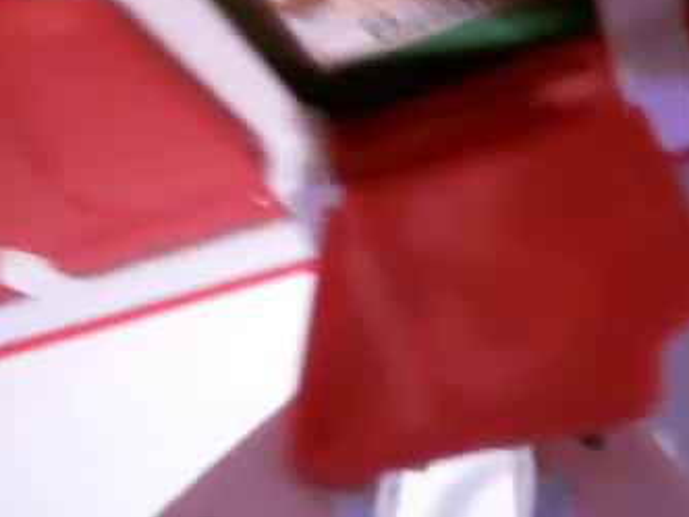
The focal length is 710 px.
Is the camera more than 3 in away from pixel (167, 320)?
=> Yes
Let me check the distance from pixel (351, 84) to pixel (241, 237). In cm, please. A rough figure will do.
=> Approximately 2 cm
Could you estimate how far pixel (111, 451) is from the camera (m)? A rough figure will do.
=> Approximately 0.11 m
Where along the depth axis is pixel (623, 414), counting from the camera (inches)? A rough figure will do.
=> Approximately 2 in
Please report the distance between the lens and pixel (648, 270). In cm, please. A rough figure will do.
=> Approximately 5 cm
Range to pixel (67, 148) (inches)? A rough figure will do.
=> Approximately 2 in
